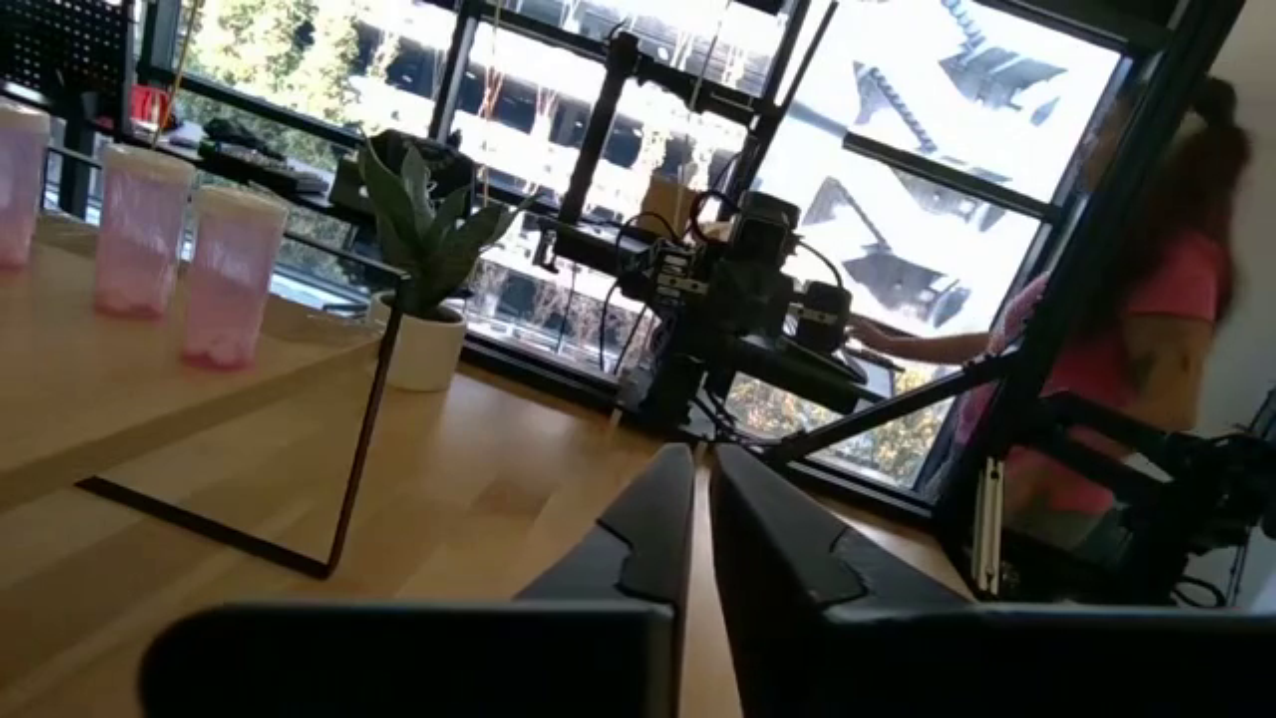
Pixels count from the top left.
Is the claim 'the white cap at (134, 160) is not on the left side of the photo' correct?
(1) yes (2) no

2

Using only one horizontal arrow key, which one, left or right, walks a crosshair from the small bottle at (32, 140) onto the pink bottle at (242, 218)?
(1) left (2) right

2

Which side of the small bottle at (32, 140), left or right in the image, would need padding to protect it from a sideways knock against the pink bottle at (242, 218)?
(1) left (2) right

2

